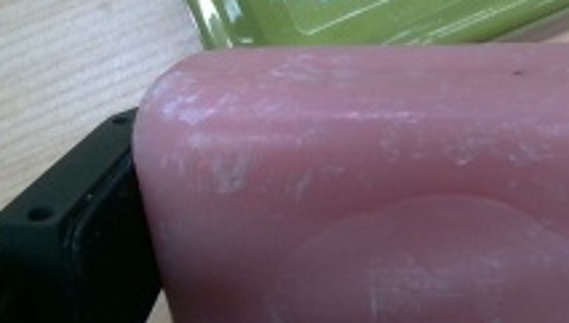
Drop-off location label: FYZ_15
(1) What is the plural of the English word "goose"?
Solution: Geese
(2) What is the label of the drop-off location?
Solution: The drop-off location label is FYZ_15.
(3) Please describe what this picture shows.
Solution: A scuffed pink object with rounded edges fills much of the view, with a black gripper part beside it and something green behind it on a pale wood-grain surface.
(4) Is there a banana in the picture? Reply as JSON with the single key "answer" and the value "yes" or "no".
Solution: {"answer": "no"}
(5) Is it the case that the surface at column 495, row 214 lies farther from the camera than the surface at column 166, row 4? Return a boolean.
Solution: false
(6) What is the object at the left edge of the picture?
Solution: A black gripper part
